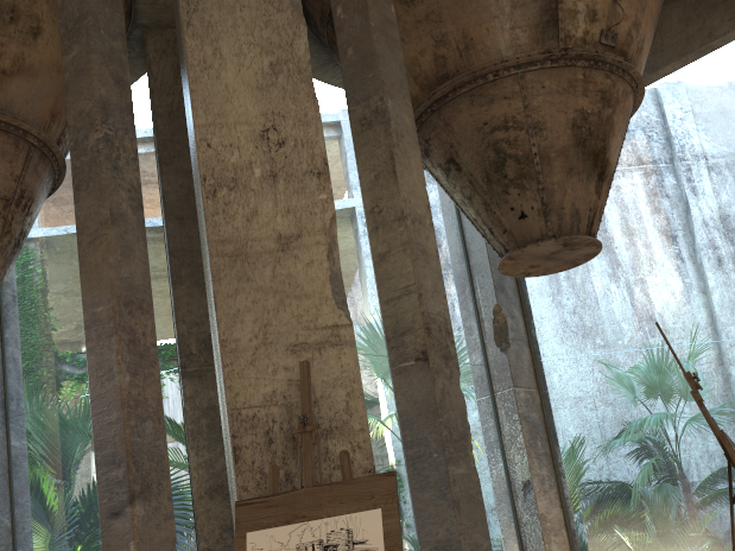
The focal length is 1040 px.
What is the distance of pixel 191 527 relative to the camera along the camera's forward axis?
132ft

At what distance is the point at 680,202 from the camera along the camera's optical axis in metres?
54.0

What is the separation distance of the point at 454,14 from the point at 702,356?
47011 millimetres

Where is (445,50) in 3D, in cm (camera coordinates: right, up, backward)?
(58, 169, -815)

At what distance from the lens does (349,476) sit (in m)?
4.12

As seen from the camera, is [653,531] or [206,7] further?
[653,531]

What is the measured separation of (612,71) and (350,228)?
4004 centimetres

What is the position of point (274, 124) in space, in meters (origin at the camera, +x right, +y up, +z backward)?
(-0.46, 0.73, -5.15)

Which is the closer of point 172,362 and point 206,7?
point 206,7

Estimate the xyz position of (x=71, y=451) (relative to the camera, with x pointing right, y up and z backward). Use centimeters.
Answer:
(-1122, -667, -3857)

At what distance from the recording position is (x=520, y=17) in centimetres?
797

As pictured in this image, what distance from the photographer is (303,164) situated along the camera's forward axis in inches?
200

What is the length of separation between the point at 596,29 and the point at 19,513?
30984 mm

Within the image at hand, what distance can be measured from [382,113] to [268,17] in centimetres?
168

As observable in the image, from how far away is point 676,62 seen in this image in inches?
397

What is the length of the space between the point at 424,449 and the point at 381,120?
2.17 m

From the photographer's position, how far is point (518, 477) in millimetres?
10380

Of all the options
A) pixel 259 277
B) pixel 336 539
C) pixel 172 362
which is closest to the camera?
pixel 336 539

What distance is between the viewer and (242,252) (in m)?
4.88

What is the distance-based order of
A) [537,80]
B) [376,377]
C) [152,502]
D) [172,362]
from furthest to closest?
[376,377]
[172,362]
[537,80]
[152,502]

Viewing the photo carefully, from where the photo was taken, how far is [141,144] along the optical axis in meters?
45.9

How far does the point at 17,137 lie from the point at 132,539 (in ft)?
11.2
